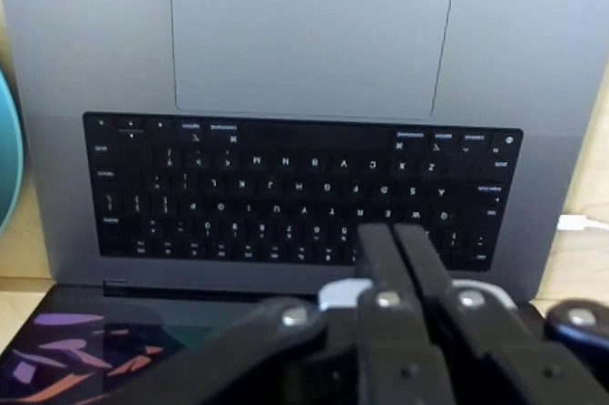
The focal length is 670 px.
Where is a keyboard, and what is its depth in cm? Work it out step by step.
Pixel: (220, 189)
Opposite edges: (91, 184), (505, 200)
Span in the image = √((505 − 91)² + (200 − 184)²) = 414 px
Physical span ≈ 27.8 cm
Depth = focal length × physical span / span in the image = 670 × 27.8 / 414 = 45.0 cm
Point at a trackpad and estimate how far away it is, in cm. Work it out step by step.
Pixel: (309, 24)
Opposite edges: (173, 26), (443, 36)
Span in the image = √((443 − 173)² + (36 − 26)²) = 270 px
Physical span ≈ 15.8 cm
Depth = focal length × physical span / span in the image = 670 × 15.8 / 270 = 39.2 cm
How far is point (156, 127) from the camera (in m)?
0.423
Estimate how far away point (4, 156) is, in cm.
42.8
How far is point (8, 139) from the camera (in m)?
0.422
